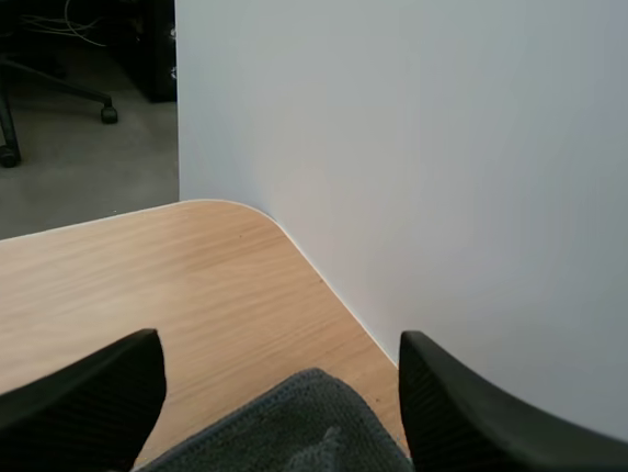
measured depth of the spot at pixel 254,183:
11.2 inches
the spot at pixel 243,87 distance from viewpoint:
10.2 inches
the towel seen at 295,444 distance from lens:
6.7 inches
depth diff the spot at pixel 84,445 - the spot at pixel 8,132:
-49.0 inches
